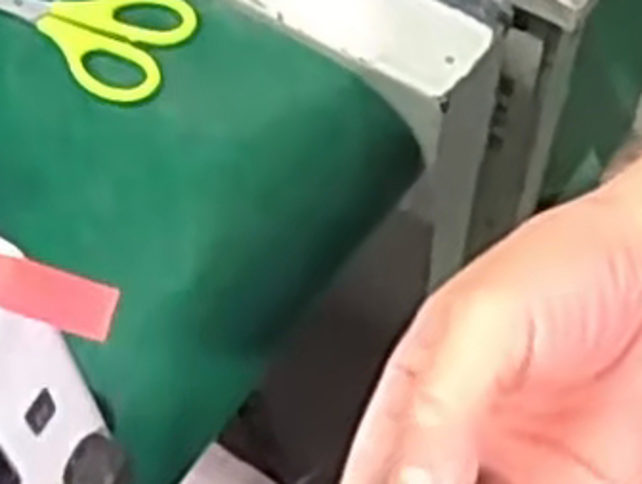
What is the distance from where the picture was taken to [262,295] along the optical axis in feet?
1.709

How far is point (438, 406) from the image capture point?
0.999 ft

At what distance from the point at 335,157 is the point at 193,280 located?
8.0 cm

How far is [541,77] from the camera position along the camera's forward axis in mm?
664

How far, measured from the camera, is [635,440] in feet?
1.066

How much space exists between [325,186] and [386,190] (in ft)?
0.149

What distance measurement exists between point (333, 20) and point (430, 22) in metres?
0.041

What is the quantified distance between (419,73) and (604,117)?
90.4cm

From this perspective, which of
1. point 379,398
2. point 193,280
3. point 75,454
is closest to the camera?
point 379,398

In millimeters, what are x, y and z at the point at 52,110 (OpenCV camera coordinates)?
(-113, -55, 548)

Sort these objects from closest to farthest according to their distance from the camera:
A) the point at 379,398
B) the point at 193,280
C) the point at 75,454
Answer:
the point at 379,398 < the point at 75,454 < the point at 193,280

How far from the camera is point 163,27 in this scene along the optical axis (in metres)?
0.567

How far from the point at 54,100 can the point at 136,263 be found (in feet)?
0.296

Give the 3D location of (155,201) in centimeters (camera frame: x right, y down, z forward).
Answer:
(-6.5, -1.6, 52.1)

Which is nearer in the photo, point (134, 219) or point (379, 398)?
point (379, 398)

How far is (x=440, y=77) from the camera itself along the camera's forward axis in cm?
54.6

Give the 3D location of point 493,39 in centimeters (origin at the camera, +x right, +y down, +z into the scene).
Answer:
(7.2, -8.5, 56.0)

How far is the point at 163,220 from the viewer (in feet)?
1.693

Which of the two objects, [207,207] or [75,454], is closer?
[75,454]

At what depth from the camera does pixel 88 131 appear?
0.542 m

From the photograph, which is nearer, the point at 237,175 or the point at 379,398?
the point at 379,398

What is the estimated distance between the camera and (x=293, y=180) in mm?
529

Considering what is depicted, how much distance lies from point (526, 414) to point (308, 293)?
0.207 metres
